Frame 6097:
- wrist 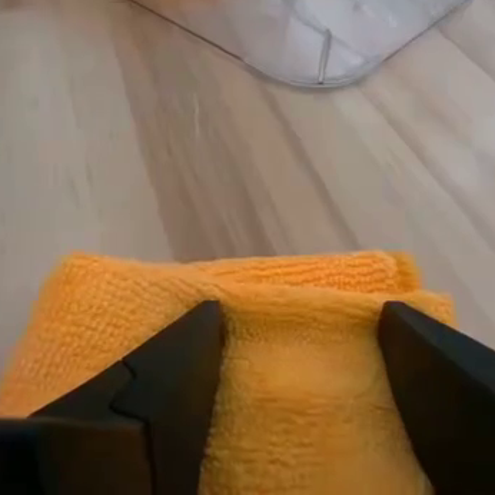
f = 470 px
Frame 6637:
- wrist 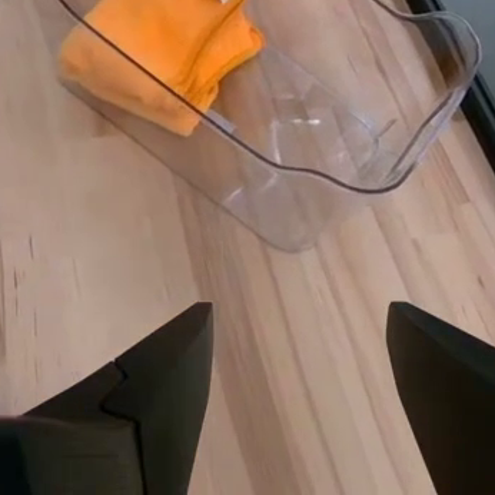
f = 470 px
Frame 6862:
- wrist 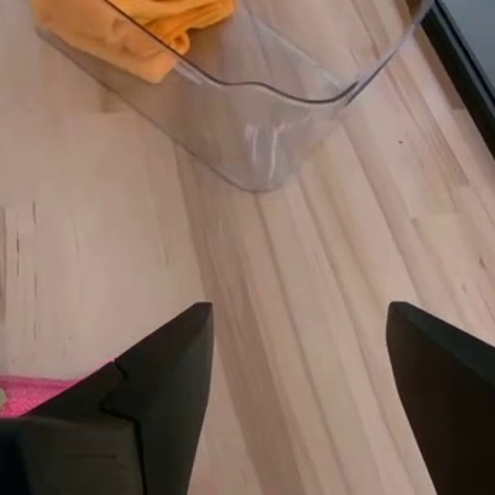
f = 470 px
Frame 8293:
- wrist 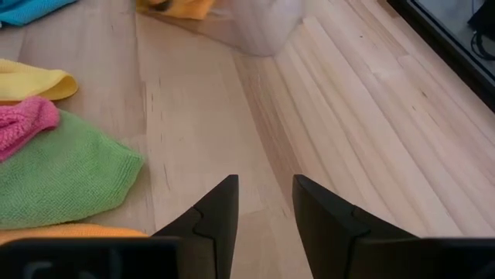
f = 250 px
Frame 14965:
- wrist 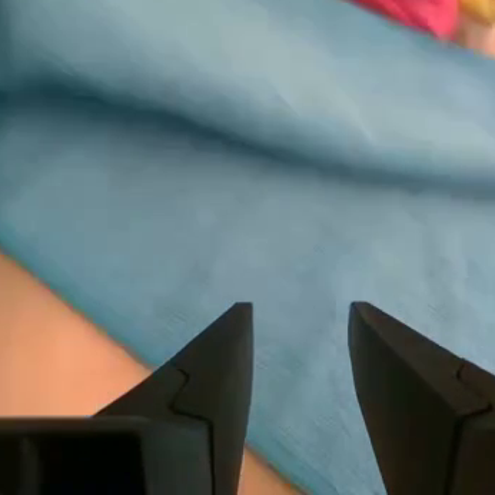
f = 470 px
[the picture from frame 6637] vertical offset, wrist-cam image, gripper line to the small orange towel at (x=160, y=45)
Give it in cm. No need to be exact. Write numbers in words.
Up seven centimetres
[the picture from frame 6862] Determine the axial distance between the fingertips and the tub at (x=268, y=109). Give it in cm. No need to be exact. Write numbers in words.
Twenty-eight centimetres
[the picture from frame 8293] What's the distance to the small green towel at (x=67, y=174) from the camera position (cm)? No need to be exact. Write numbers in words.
Twenty centimetres
